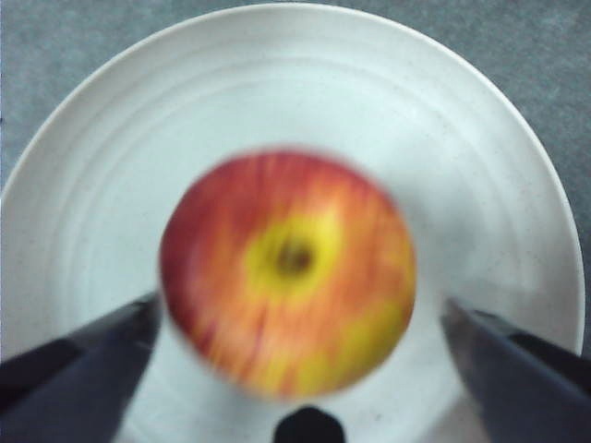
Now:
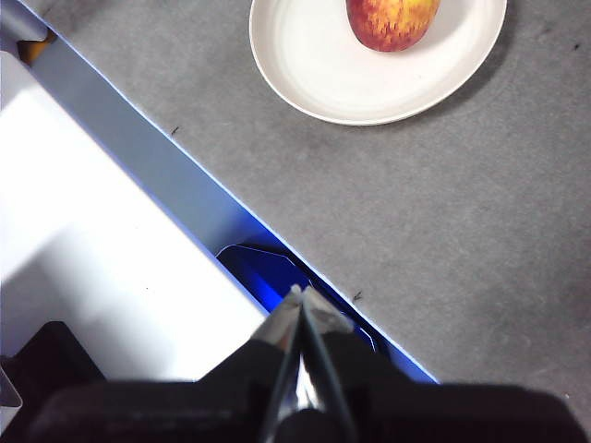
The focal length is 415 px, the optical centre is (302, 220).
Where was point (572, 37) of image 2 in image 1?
out of view
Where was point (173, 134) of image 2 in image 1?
out of view
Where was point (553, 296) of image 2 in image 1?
out of view
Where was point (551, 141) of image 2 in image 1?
out of view
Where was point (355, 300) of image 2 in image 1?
out of view
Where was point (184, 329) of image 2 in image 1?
out of view
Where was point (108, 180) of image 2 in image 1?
out of view
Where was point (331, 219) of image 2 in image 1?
out of view
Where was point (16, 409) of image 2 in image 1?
out of view
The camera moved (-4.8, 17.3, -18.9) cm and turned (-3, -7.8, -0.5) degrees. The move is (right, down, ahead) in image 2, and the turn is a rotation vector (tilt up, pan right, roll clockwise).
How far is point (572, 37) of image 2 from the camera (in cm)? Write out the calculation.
Match in image 1: out of view, so can't triangulate
Depth by eye ≈ 31.4 cm
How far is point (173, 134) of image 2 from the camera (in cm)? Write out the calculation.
Match in image 1: out of view, so can't triangulate
Depth by eye ≈ 37.7 cm
